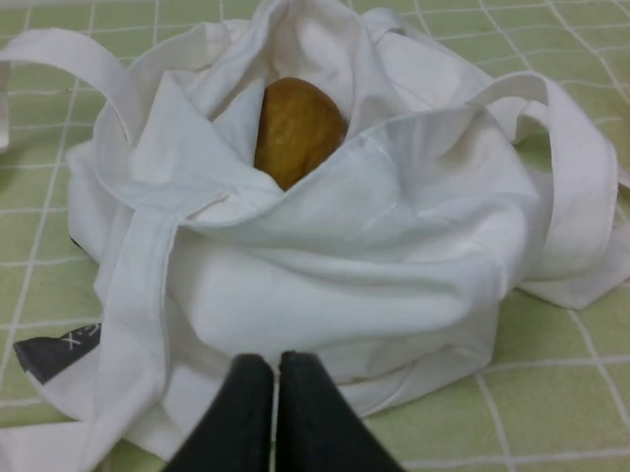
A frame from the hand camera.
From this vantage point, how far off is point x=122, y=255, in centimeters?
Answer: 24.5
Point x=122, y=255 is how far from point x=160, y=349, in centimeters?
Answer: 3.6
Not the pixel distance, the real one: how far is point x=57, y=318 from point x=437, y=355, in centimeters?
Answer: 16.0
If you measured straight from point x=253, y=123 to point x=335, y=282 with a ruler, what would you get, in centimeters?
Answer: 10.6
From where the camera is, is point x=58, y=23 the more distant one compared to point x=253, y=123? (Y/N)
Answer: Y
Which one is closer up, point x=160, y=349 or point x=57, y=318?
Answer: point x=160, y=349
